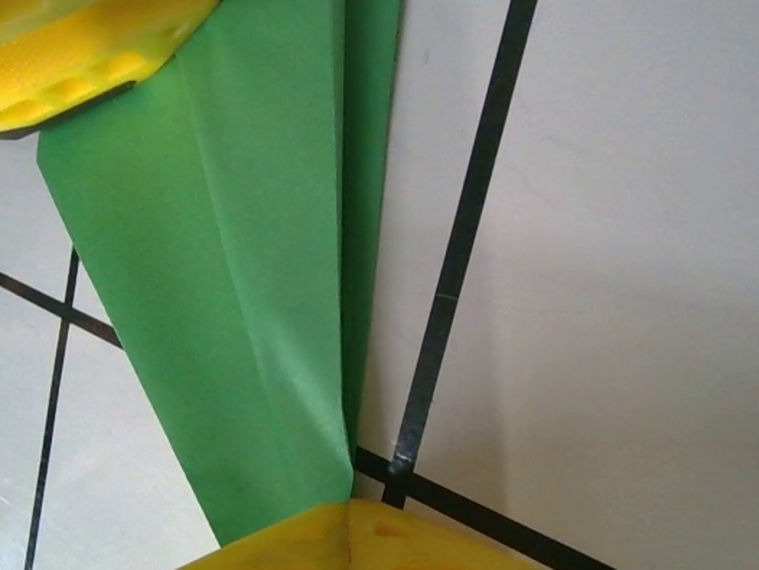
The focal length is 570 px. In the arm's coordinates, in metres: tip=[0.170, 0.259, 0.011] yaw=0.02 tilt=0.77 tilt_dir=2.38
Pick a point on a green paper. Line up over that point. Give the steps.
Green paper: pixel (196, 186)
Where the gripper would land: (359, 528)
Error right in the picture ~ -0.034 m
Error up in the picture ~ 0.064 m
Picture right, in the arm's axes = (cos(yaw), sin(yaw)) = (cos(0.02), sin(0.02)) = (1.000, 0.020)
Picture up, in the arm's axes = (-sin(yaw), cos(yaw)) = (-0.020, 1.000)
Move = error right * picture right + error up * picture up = -0.034 * (1.000, 0.020) + 0.064 * (-0.020, 1.000) = (-0.035, 0.063) m
Target = tip + move = (0.170, 0.259) + (-0.035, 0.063) = (0.135, 0.322) m
Distance to move = sqrt((-0.035)**2 + 0.063**2) = 0.072 m
Lined up to begin with (within 0.02 m)? 0.072 >= 0.02, so no
